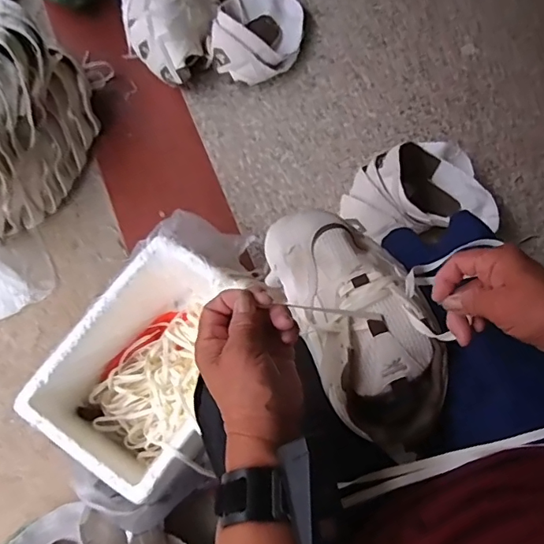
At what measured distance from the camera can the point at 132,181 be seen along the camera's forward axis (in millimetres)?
1019

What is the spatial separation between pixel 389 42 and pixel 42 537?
1183mm

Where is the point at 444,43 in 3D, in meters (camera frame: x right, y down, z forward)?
(0.399, -0.506, 1.122)

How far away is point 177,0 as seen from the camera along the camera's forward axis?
1.11 m

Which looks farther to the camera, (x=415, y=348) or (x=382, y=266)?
(x=382, y=266)

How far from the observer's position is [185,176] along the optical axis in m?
1.00

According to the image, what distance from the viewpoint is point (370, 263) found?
1.552ft

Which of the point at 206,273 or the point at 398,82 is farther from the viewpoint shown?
the point at 398,82

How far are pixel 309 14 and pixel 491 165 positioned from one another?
55.6 centimetres

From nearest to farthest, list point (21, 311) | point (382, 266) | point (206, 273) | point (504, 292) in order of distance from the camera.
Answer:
point (504, 292)
point (382, 266)
point (206, 273)
point (21, 311)

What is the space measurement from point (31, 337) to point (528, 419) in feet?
3.15

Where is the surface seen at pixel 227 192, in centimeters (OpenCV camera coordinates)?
(-7.5, -15.2, 106.1)

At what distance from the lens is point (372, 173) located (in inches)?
35.10

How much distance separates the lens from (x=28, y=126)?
101.7cm

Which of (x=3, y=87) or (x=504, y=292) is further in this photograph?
(x=3, y=87)

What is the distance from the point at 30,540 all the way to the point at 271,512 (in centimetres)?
67.7

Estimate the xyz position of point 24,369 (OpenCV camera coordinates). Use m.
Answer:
(-0.465, 0.201, 1.050)

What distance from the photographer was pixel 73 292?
1067mm

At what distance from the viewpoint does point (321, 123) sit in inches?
42.84

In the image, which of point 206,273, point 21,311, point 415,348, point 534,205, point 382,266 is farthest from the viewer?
point 21,311

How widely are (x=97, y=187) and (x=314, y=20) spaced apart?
61.1 cm

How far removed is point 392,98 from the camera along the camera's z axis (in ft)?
3.57

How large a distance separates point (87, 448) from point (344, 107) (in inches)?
32.33
